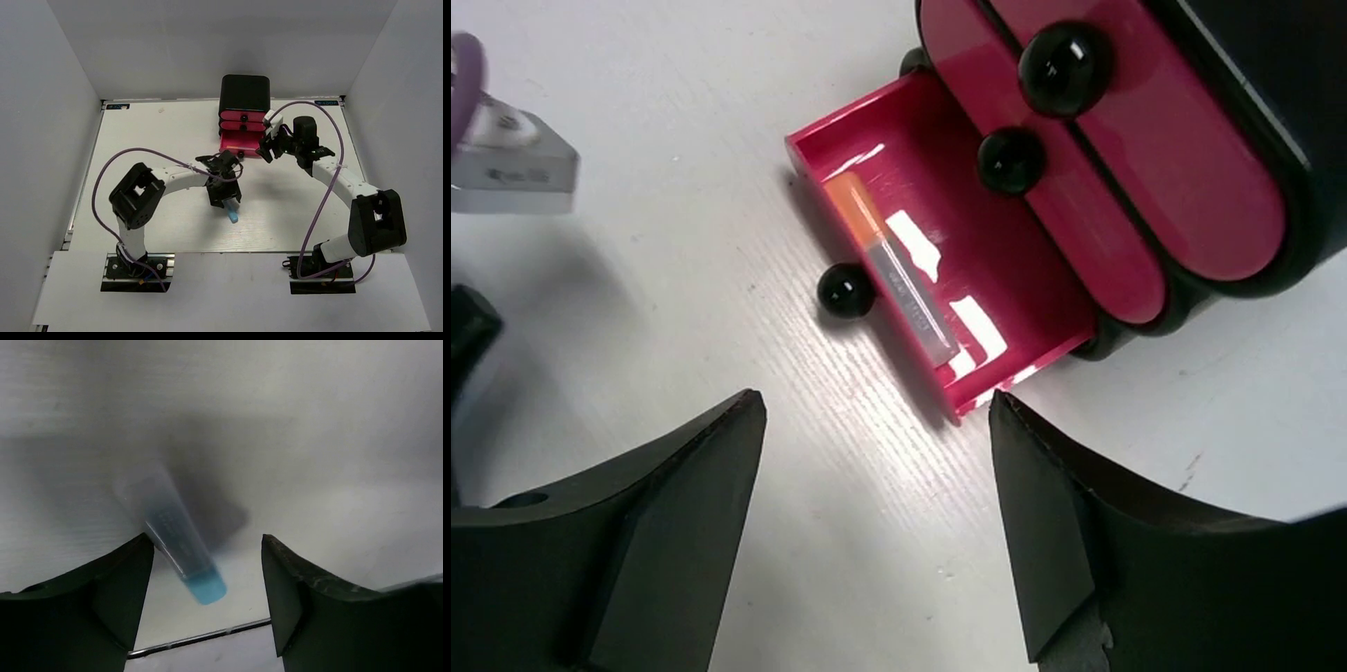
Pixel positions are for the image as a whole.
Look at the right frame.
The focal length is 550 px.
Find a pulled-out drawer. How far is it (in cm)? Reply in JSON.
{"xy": [846, 123], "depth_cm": 29.8}
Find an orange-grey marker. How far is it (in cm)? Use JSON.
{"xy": [892, 267], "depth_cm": 29.5}
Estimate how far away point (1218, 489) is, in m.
0.318
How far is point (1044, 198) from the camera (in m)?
0.248
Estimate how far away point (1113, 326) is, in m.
0.267
